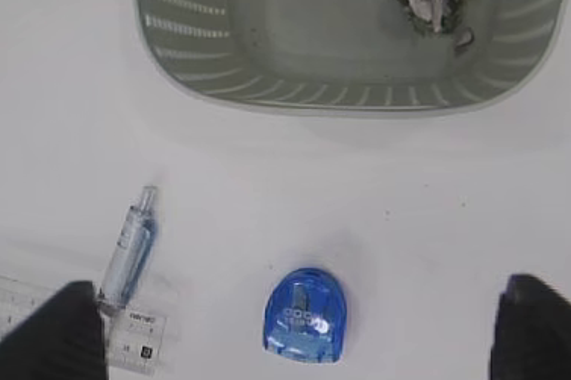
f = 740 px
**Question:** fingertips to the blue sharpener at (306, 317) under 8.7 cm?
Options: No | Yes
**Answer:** No

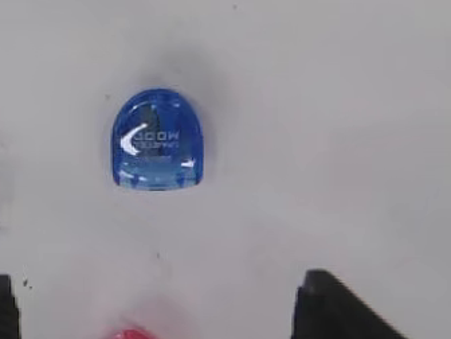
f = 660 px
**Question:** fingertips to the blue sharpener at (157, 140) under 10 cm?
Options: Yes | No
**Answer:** No

